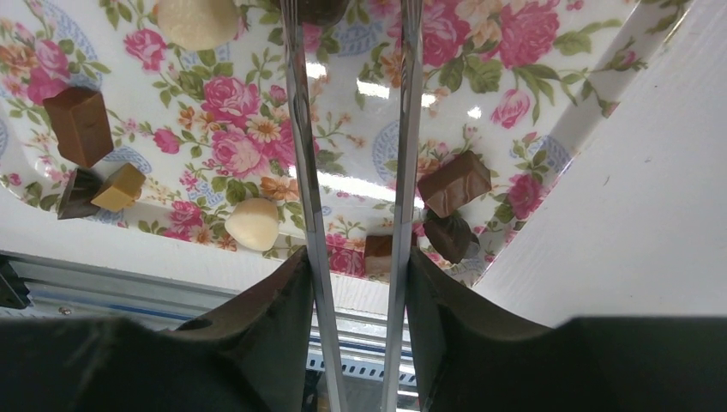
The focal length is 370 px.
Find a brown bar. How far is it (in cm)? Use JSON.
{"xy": [450, 188], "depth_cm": 19.2}
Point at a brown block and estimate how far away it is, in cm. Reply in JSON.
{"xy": [76, 107], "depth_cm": 17.2}
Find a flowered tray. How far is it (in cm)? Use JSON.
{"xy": [533, 62], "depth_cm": 16.1}
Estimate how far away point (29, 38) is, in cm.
16.8
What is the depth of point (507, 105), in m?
0.176
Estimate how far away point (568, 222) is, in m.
0.227
